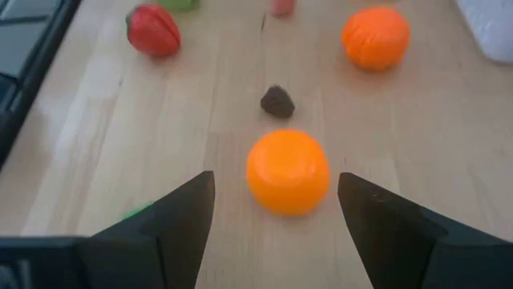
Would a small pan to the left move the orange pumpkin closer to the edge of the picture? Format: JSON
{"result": "yes"}
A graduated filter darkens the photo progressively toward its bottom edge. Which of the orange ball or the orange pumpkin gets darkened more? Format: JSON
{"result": "the orange ball"}
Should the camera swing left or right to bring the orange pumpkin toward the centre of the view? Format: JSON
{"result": "right"}
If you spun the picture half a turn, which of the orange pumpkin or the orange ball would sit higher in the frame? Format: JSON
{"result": "the orange ball"}
